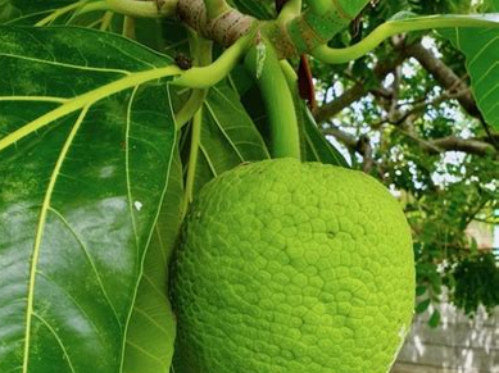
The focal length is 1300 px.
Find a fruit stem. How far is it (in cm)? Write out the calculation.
Location: (276, 100)
Edges: (259, 42), (291, 157)
Apparent size = √((291 - 259)² + (157 - 42)²) = 119 px
True size ≈ 7.6 cm
Distance from the camera = focal length × true size / apparent size = 1300 × 7.6 / 119 = 83.0 cm
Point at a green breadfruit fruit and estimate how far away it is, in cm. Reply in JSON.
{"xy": [293, 292], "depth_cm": 75.1}
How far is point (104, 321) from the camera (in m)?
0.674
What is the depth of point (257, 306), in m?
0.754
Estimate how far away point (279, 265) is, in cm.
75.2
